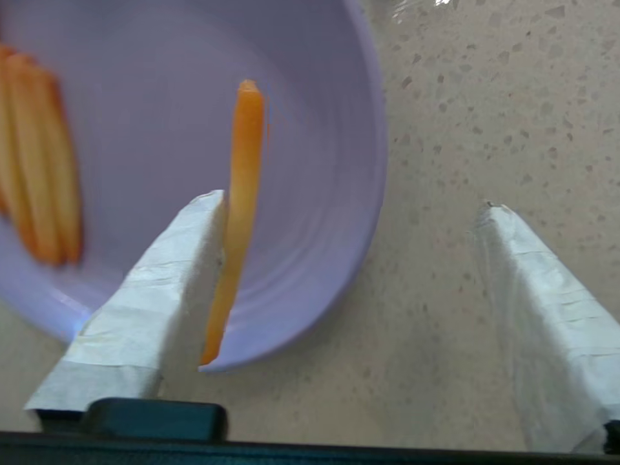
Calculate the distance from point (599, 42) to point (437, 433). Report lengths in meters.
0.18 m or so.
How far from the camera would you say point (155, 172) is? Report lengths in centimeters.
Roughly 19 cm.
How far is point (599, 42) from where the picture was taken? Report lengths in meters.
Approximately 0.13 m.
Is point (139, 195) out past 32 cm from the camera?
no
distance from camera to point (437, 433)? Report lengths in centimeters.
I'd estimate 21 cm.
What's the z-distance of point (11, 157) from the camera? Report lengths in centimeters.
Depth: 19 cm.
